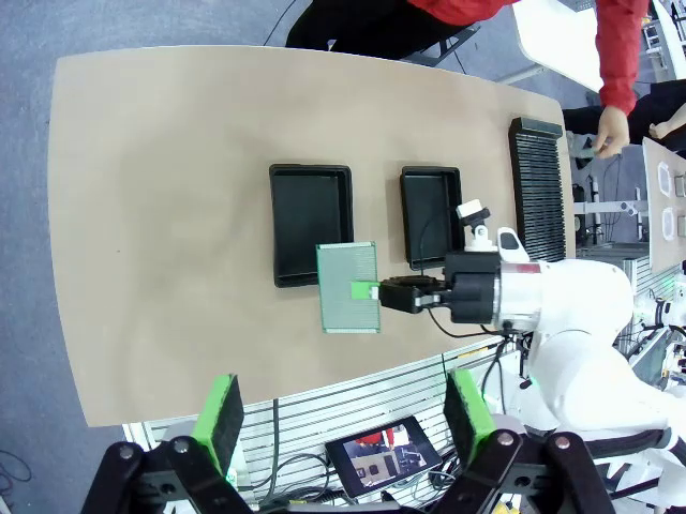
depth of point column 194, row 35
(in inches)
50.4 inches.
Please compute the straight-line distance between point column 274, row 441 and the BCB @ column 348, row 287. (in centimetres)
43.0 centimetres.
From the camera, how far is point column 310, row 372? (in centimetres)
64.9 centimetres.
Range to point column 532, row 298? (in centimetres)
39.4 centimetres.
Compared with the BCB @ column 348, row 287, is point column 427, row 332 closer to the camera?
No.
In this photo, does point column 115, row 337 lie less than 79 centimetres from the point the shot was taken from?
Yes.
